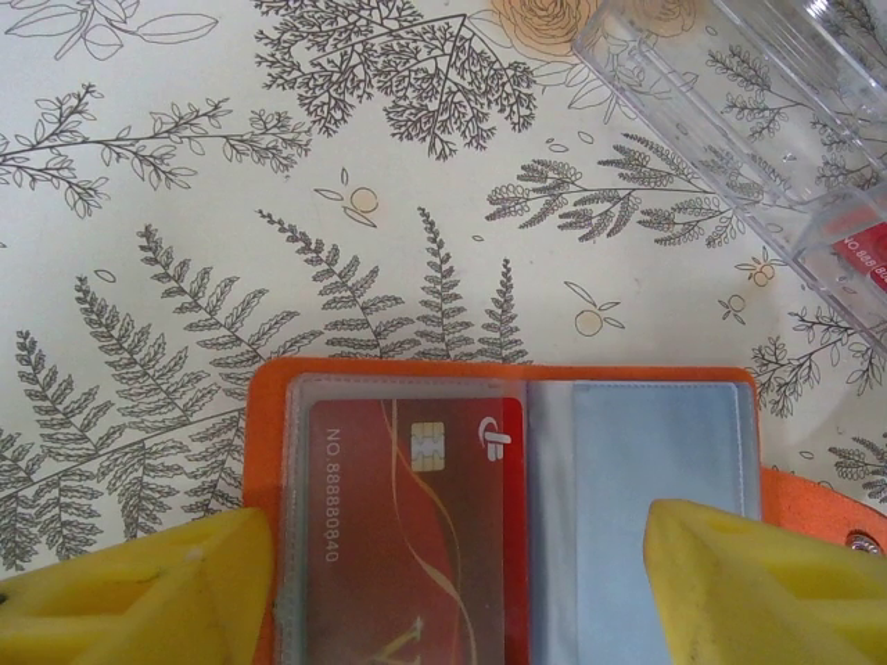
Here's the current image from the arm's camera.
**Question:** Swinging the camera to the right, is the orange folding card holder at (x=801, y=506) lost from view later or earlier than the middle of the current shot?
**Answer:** later

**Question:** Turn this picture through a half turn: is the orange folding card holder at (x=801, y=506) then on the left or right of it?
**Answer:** left

